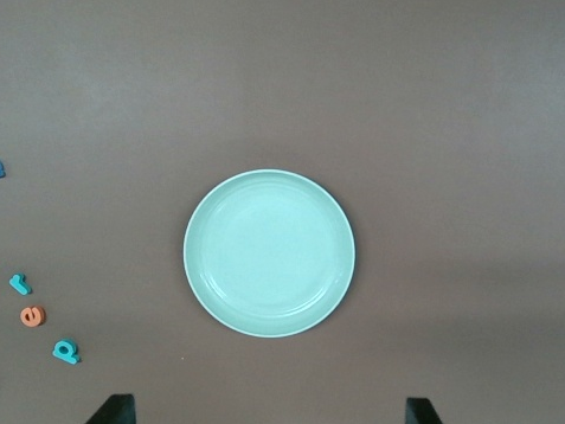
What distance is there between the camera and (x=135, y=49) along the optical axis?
1.776 ft

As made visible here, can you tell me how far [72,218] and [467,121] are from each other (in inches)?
19.01

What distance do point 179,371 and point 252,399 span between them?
10.1cm

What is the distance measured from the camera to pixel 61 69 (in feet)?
1.802

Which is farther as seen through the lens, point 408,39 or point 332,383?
point 332,383

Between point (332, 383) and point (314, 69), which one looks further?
point (332, 383)

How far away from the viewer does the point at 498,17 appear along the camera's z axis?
0.511m

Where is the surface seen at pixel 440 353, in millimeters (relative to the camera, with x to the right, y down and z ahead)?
(197, 177, 555)

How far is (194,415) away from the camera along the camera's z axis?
586 mm

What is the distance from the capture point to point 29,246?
57.5cm

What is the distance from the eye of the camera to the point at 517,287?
1.773ft

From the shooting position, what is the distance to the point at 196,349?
0.576 m

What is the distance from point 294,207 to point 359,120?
126mm

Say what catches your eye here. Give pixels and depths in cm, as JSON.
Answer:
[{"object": "green plate", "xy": [270, 252], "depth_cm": 55.0}]

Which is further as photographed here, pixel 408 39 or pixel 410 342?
pixel 410 342

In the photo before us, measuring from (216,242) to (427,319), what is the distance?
27.4cm

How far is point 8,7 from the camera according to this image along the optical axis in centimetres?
54.6

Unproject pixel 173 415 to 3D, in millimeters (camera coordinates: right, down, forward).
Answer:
(-142, 265, 588)
